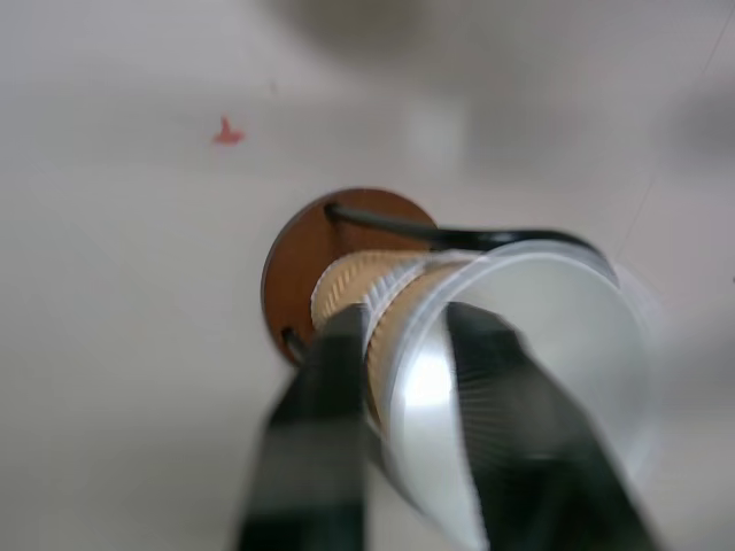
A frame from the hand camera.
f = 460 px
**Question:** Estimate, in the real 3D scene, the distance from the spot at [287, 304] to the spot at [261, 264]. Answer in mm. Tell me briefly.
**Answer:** Around 25 mm.

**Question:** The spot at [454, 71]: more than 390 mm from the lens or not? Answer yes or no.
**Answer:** no

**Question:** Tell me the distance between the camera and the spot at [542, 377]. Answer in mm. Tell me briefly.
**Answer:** 71 mm from the camera.

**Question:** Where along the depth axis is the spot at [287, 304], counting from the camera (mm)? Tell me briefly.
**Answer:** Estimated at 236 mm.

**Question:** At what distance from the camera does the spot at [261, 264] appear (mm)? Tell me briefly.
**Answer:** Its depth is about 234 mm.

